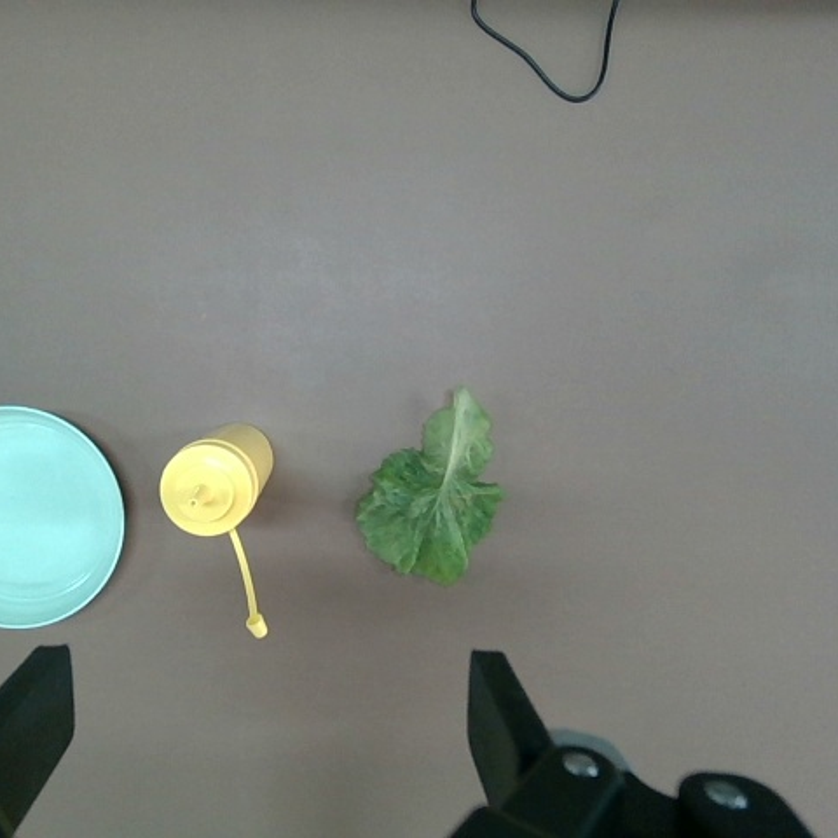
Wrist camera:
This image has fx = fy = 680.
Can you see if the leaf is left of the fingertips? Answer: No
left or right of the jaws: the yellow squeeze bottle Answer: left
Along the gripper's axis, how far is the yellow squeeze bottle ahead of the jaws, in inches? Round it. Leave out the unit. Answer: 11
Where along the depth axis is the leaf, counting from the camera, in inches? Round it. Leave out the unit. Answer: 23
